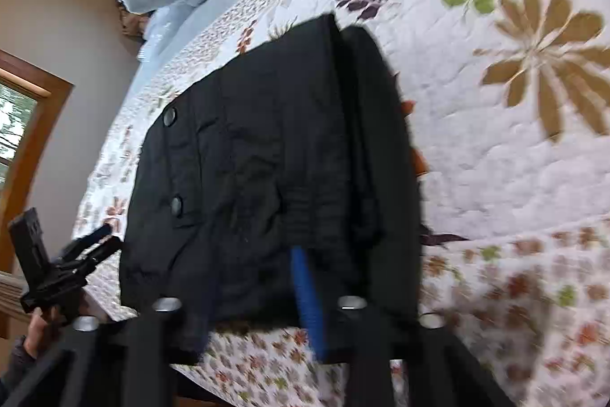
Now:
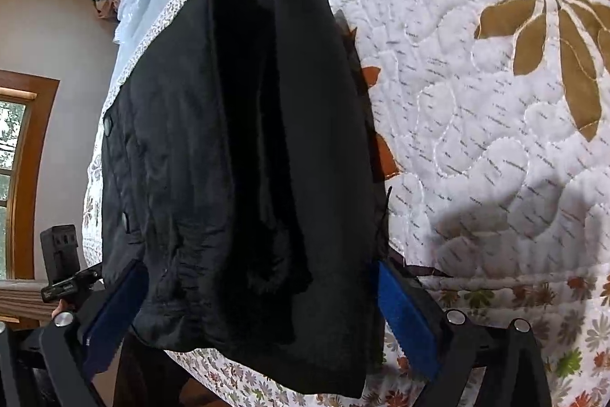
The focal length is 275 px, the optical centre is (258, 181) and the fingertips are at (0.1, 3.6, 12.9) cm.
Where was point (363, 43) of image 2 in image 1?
[404, 84]
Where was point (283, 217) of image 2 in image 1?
[370, 189]
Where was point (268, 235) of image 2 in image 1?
[360, 201]
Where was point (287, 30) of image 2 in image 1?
[361, 63]
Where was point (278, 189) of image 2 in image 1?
[366, 171]
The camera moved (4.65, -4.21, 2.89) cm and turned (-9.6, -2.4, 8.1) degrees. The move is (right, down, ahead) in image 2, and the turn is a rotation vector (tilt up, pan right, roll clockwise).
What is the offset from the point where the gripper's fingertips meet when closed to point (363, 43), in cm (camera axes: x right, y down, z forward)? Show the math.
Same point in image 1: (404, 84)
Lens distortion: too large to triangulate
Estimated depth ≈ 12.9 cm
Right of the camera ≈ 5.8 cm
Down from the camera ≈ -7.6 cm
From the fingertips = (right, down, depth) − fingertips = (5.8, -7.6, 12.9) − (0.1, 3.6, 12.9) = (5.7, -11.2, 0.0) cm
Between the fingers? no
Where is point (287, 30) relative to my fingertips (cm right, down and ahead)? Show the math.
Same point in image 1: (361, 63)
Lens distortion: too large to triangulate
Estimated depth ≈ 11.0 cm
Right of the camera ≈ 1.3 cm
Down from the camera ≈ -6.8 cm
From the fingertips = (right, down, depth) − fingertips = (1.3, -6.8, 11.0) − (0.1, 3.6, 12.9) = (1.2, -10.4, -1.9) cm
Between the fingers? no
